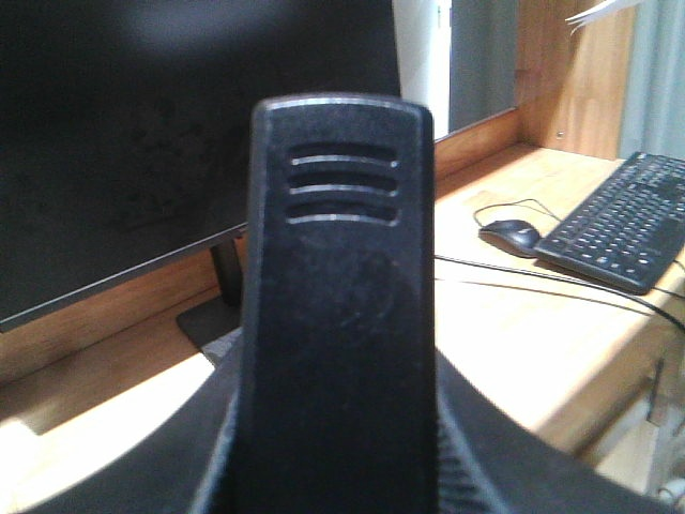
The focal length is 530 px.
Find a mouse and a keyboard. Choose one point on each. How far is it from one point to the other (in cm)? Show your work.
Mouse: at (511, 235), depth ~ 79.9 cm
Keyboard: at (626, 220), depth ~ 78.8 cm
Gap across the image ~ 16.6 cm
Depth gap = 79.9 - 78.8 = 1.1 cm
Total distance = sqrt(gap across the image**2 + depth gap**2) = sqrt(16.6**2 + 1.1**2) = 16.6 cm
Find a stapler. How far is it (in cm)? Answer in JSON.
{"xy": [337, 301], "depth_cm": 7.9}
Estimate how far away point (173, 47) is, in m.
0.52
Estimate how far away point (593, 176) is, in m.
1.01
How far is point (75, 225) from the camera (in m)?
0.51
